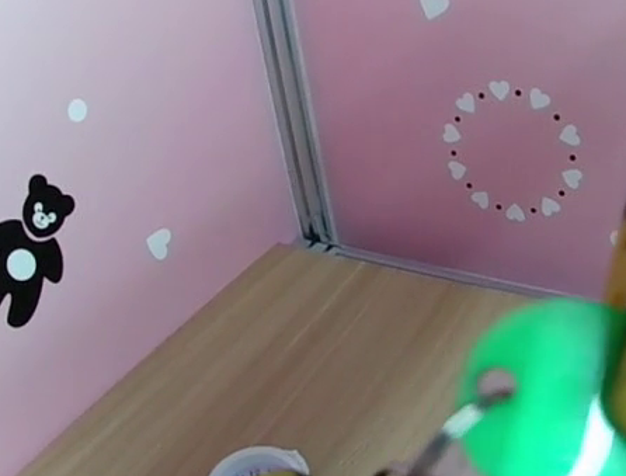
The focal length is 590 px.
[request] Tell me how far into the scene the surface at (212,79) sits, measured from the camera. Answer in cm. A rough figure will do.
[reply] 69 centimeters
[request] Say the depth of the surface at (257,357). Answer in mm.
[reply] 627 millimeters
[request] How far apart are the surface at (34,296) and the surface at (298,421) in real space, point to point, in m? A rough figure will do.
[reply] 0.29 meters
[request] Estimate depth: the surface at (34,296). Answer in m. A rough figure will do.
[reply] 0.54 meters
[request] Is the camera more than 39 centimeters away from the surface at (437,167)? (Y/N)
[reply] Y
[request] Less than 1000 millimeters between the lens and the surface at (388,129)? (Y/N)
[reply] Y
